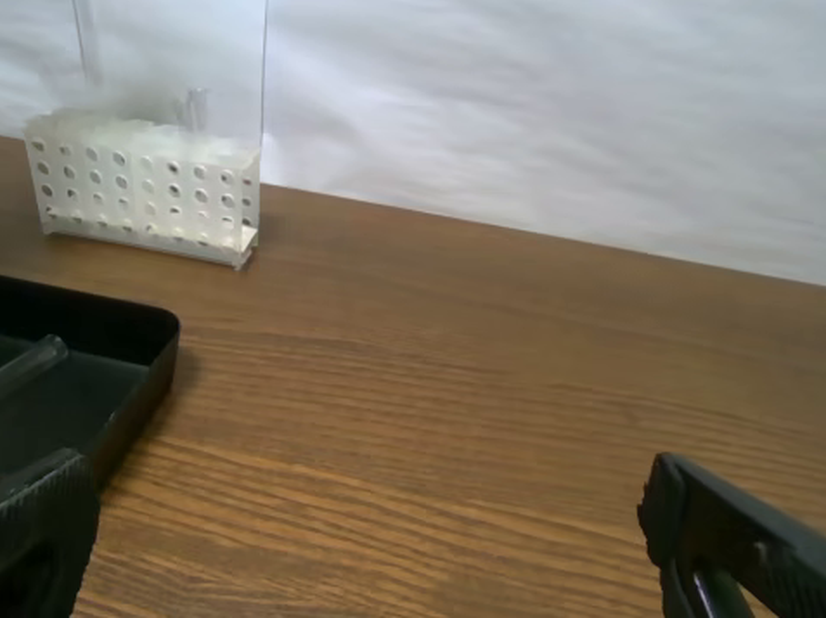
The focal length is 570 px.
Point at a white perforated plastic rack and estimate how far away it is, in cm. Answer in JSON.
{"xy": [141, 187], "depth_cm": 46.6}
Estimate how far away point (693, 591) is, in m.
0.086
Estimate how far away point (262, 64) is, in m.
0.571
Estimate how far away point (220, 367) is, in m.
0.378
